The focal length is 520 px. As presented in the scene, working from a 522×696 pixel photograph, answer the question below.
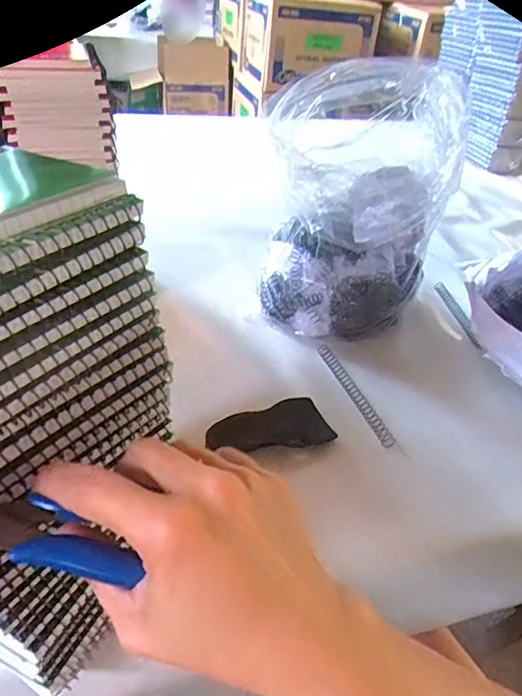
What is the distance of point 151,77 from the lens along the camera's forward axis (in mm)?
2048

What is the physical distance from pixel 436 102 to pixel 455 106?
25mm

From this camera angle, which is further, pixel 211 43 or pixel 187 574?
pixel 211 43

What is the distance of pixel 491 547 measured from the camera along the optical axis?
0.443 m

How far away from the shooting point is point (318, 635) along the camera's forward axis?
0.193 metres

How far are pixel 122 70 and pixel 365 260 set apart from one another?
6.449 feet

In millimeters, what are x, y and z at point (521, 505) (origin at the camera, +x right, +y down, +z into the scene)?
(239, 144, 479)

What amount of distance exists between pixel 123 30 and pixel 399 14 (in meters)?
1.182

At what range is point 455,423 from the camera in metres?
0.517

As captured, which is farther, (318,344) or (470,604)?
(318,344)

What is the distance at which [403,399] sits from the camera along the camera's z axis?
53.6cm

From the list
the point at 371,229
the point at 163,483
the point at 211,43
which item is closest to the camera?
the point at 163,483

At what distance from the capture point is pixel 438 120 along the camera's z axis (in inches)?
19.84

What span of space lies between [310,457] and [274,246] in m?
0.263

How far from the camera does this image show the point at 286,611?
192 millimetres

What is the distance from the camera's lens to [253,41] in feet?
5.701

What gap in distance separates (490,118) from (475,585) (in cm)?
99.2

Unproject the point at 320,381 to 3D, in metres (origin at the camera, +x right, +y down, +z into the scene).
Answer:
(0.064, 0.036, 0.569)

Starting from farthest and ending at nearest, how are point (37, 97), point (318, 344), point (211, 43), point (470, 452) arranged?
point (211, 43)
point (318, 344)
point (470, 452)
point (37, 97)

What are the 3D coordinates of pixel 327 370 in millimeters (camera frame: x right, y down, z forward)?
(74, 25, 578)

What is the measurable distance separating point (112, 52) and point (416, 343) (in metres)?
2.015

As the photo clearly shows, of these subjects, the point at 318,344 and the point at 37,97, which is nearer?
the point at 37,97

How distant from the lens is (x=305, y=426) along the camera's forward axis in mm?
509
